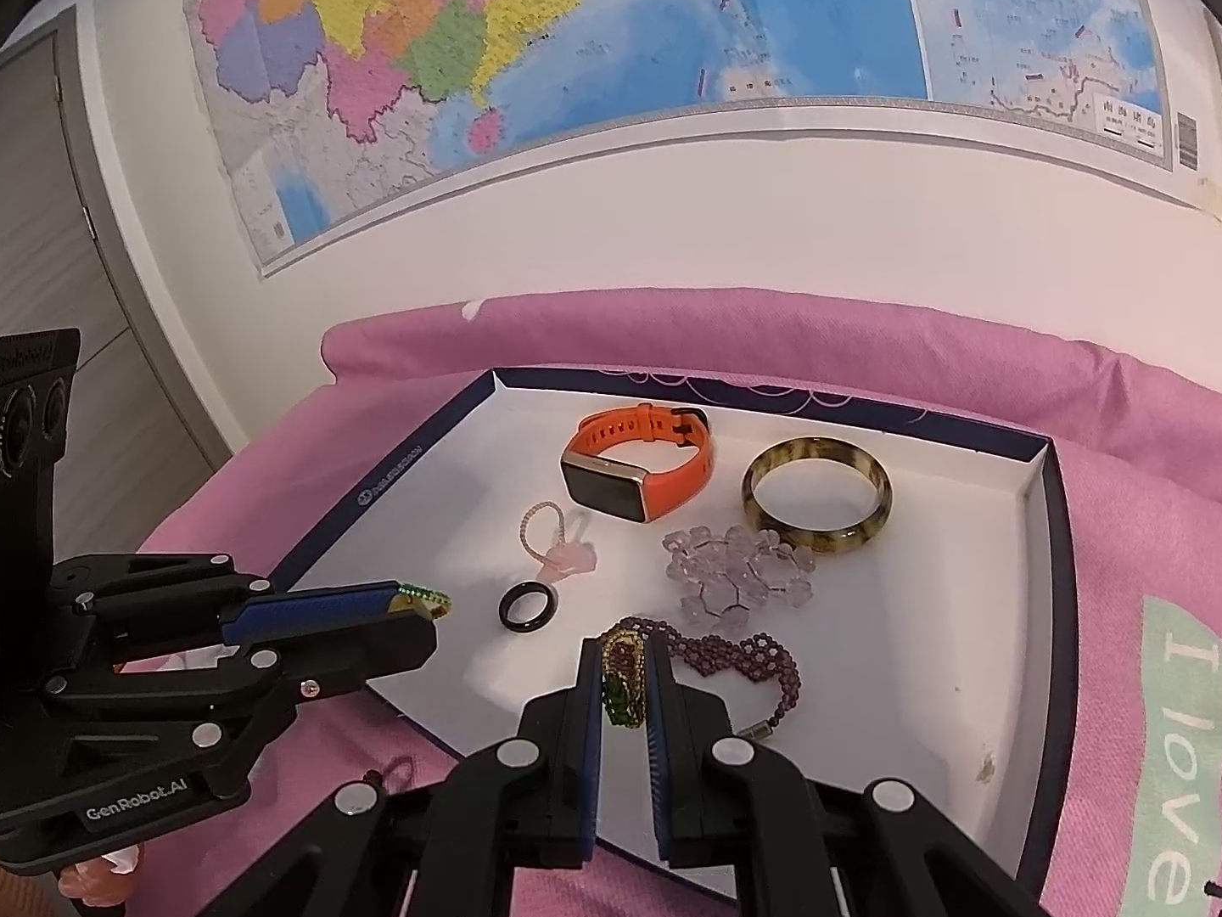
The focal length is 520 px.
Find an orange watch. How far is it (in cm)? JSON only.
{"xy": [613, 487], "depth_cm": 20.8}
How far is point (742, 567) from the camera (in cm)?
17.6
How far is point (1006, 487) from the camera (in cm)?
17.4
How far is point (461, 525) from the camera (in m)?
0.24
